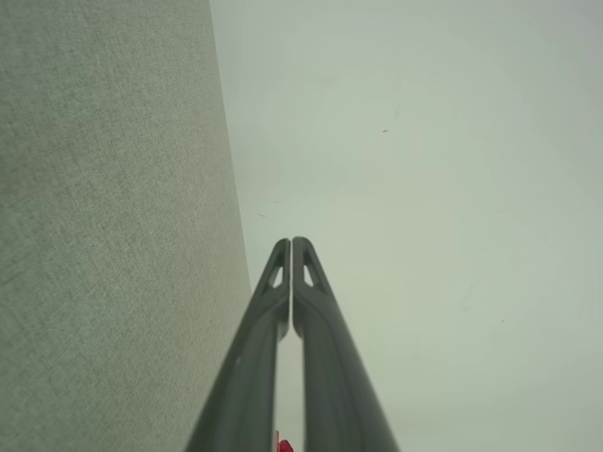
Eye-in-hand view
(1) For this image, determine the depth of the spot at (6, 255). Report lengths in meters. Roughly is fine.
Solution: About 0.12 meters
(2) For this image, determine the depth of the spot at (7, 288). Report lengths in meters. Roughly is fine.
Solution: About 0.12 meters
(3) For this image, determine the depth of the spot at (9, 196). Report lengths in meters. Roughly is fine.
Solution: About 0.13 meters
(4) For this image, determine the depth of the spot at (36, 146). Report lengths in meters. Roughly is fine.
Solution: About 0.14 meters
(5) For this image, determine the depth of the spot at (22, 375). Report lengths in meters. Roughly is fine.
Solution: About 0.13 meters
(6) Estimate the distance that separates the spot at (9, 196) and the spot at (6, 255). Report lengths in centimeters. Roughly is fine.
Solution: About 3 centimeters
